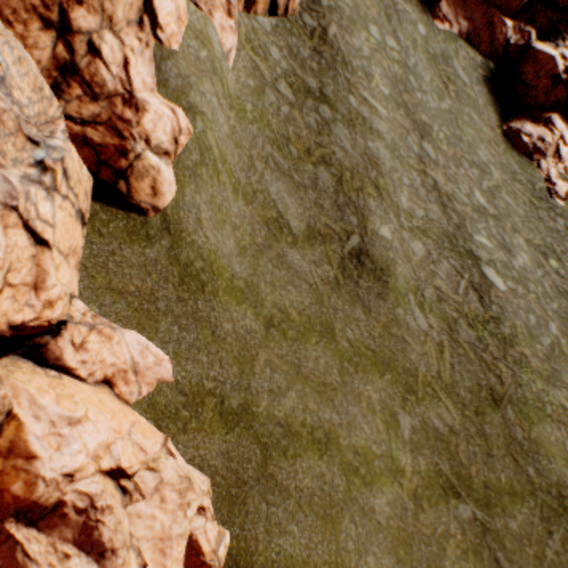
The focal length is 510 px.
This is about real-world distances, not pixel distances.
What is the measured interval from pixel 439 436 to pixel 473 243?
10388 mm

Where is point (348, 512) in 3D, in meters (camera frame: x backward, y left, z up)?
(-13.89, -1.71, -6.29)

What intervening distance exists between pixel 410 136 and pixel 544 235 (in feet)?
35.0

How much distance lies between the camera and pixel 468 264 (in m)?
23.8

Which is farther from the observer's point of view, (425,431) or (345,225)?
(345,225)

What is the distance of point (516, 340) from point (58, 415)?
20.1 metres

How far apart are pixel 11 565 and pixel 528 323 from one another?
23.1 m

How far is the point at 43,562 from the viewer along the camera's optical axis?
26.2 ft

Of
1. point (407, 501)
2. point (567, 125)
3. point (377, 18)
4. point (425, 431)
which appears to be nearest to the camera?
point (407, 501)

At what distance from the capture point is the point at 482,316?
22705 mm

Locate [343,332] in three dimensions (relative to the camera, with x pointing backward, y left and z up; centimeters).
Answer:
(-1700, -189, -165)

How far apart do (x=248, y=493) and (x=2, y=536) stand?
585 cm

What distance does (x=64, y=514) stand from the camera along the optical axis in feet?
27.4

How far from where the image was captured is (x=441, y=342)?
67.1 ft

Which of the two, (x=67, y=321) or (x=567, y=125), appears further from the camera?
(x=567, y=125)

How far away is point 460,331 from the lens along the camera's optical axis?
2141 centimetres

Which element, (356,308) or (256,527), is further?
(356,308)

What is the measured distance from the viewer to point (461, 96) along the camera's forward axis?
32.5m

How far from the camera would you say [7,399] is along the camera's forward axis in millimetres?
7962

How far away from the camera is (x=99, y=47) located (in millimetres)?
12753

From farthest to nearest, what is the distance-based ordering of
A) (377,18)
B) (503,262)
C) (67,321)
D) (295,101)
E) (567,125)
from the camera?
1. (567,125)
2. (377,18)
3. (503,262)
4. (295,101)
5. (67,321)

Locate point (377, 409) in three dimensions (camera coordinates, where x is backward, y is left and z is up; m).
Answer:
(-16.69, -2.94, -4.10)

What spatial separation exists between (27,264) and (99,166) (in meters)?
4.59
